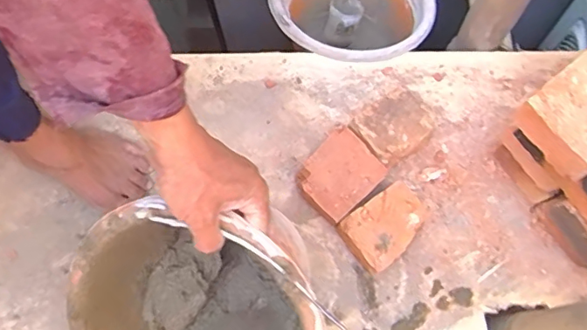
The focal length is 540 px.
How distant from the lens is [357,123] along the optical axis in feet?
2.305

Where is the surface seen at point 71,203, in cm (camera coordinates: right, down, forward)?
(-29.2, 5.1, 70.3)

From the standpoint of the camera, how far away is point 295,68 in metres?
0.781

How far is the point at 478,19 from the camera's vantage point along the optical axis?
0.753m

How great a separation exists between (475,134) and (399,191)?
0.172 metres

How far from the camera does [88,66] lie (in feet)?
1.091

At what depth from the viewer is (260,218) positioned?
44.3 cm

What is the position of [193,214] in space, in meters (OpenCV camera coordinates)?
(-0.077, 0.038, 0.411)

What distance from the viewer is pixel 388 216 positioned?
669mm

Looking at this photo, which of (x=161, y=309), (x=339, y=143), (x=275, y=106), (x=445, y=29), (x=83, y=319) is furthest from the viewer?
(x=445, y=29)

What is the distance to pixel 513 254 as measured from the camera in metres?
0.711

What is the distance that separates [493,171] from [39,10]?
62.1 centimetres

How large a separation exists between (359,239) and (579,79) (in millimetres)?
303

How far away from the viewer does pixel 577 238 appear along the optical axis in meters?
0.650

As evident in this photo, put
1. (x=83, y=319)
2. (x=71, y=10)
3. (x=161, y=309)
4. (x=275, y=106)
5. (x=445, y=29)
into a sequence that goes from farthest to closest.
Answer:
(x=445, y=29) → (x=275, y=106) → (x=161, y=309) → (x=83, y=319) → (x=71, y=10)

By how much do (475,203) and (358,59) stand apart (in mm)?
265

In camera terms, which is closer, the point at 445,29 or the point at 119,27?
the point at 119,27

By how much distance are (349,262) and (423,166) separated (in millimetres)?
172

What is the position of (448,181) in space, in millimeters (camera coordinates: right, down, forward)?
(214, 22, 738)

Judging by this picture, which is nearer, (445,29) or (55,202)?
(55,202)

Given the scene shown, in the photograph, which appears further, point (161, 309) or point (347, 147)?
point (347, 147)

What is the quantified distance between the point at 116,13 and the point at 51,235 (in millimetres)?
468

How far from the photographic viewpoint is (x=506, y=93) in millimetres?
784
